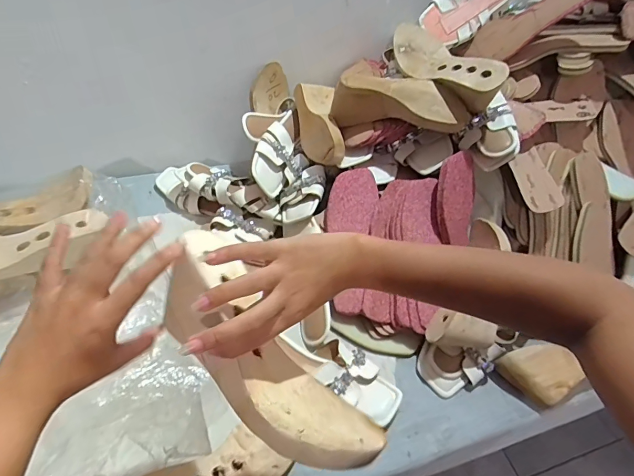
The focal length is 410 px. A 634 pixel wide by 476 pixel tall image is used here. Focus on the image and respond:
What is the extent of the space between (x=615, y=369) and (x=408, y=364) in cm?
39.0

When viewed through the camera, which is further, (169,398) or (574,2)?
(574,2)

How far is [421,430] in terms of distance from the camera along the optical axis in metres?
0.563

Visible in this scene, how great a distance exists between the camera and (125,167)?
2.805 feet

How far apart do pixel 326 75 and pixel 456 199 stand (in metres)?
0.389

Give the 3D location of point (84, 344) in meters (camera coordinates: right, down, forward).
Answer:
(-0.161, 0.074, 0.284)

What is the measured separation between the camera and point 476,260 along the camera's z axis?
32.3cm

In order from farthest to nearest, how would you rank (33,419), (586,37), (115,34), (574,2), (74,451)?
1. (115,34)
2. (586,37)
3. (574,2)
4. (74,451)
5. (33,419)

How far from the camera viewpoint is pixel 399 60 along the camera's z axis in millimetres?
713

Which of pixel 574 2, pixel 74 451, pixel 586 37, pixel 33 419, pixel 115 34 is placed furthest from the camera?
pixel 115 34

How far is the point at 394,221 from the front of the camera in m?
0.669

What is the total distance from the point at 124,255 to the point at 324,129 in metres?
0.481

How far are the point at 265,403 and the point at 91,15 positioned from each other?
75.1cm

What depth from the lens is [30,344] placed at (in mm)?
283

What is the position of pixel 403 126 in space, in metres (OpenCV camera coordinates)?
(0.146, -0.186, 0.688)

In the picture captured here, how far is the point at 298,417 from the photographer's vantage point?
0.315 meters

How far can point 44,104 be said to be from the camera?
2.420 feet

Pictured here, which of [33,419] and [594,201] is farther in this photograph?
[594,201]

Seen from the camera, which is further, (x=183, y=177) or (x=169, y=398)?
(x=183, y=177)

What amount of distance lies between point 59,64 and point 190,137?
0.854 ft

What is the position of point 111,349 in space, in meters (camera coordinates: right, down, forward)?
(-0.154, 0.084, 0.308)

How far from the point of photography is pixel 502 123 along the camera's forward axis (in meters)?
0.650

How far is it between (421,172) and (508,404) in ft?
1.263
